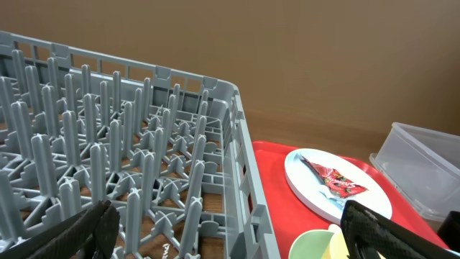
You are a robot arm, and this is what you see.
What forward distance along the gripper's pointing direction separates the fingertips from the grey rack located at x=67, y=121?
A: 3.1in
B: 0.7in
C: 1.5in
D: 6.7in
D
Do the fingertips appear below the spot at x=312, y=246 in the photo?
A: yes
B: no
B
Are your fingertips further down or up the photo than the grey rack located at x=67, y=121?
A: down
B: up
A
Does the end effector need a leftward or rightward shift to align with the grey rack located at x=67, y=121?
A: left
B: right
A
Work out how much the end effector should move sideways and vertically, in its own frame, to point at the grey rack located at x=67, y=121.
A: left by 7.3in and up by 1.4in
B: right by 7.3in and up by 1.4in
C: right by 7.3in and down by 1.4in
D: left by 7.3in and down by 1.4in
D
